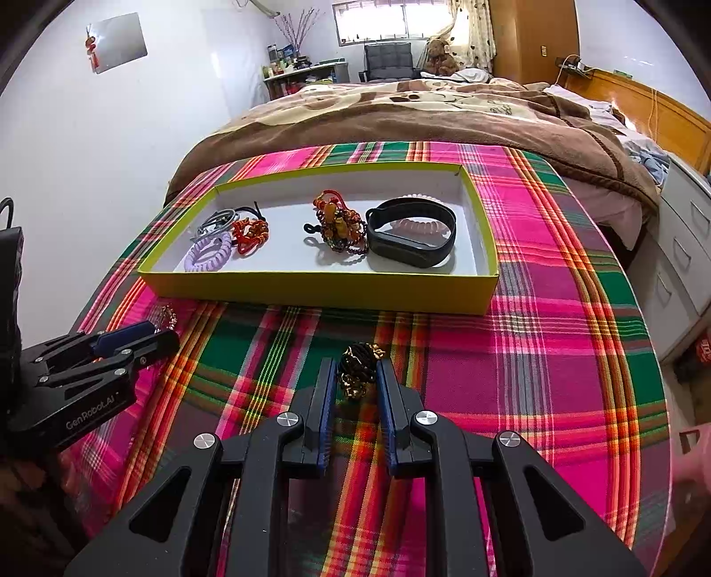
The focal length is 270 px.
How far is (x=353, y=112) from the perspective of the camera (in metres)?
0.71

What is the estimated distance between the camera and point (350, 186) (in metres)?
0.26

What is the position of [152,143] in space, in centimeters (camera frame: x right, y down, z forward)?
(-118.5, -91.3, 108.5)

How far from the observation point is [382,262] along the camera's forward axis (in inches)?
7.52

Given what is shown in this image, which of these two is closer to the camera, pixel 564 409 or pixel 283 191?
pixel 564 409

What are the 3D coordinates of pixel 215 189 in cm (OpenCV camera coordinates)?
(-16.7, -13.2, 28.3)

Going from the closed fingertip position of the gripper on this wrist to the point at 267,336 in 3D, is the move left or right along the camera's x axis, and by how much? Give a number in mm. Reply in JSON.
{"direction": "left", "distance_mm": 56}

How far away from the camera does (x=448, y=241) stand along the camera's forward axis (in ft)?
0.56

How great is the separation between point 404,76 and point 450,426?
275.7 centimetres

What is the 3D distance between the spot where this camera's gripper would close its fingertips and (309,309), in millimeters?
63

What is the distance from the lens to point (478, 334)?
14.6 cm

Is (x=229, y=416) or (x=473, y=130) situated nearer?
(x=229, y=416)

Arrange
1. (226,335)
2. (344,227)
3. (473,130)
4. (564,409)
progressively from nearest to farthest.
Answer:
(564,409), (226,335), (344,227), (473,130)

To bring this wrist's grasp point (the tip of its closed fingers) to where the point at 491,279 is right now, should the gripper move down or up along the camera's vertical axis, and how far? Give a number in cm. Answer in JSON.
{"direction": "up", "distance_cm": 4.6}

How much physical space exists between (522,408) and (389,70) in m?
2.83

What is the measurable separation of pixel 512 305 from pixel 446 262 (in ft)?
0.18

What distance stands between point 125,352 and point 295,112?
955 millimetres

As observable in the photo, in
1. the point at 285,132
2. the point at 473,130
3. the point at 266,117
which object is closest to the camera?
the point at 473,130

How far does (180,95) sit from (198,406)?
2018 millimetres

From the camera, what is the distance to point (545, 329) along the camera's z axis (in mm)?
137

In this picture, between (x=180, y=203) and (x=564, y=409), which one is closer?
(x=564, y=409)

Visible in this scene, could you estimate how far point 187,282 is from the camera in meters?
0.18

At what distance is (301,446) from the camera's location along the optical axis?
0.07m

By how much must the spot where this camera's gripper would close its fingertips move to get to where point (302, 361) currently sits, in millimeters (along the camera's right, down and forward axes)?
(-30, 0, 23)

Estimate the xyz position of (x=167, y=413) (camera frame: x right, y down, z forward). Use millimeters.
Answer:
(-121, 76, 136)

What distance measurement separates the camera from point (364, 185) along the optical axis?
0.25 meters

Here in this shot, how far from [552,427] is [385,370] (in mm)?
97
